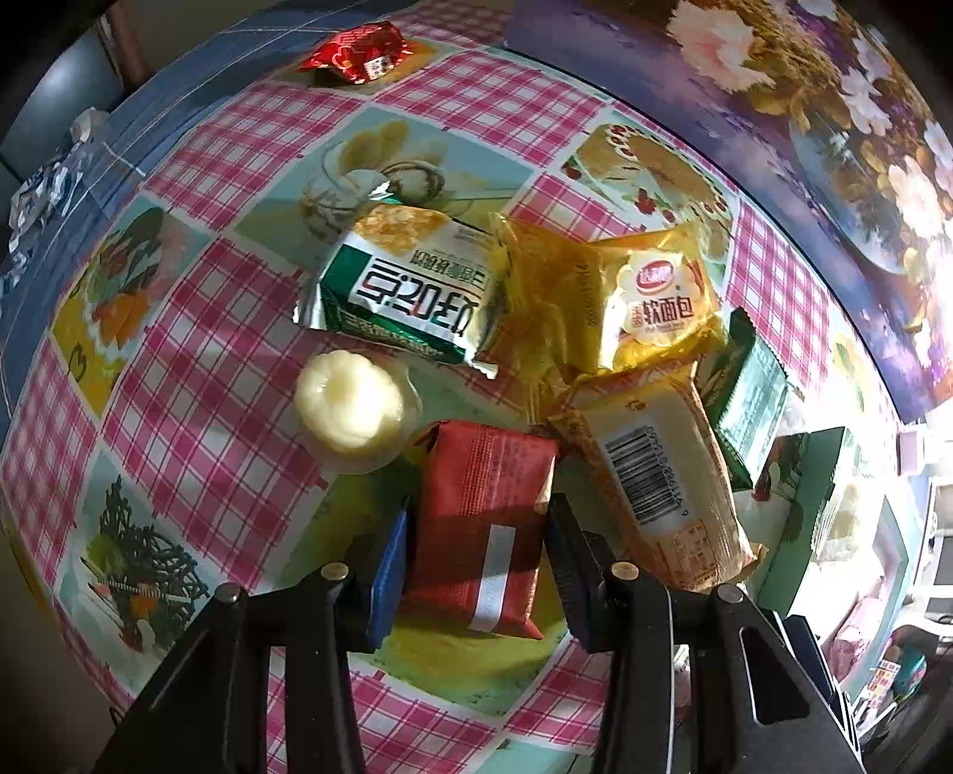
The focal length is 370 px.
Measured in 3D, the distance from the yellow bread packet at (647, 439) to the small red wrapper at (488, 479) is 0.056 m.
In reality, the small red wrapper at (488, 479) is 0.039 m wide.
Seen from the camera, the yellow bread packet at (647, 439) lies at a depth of 0.114 m.
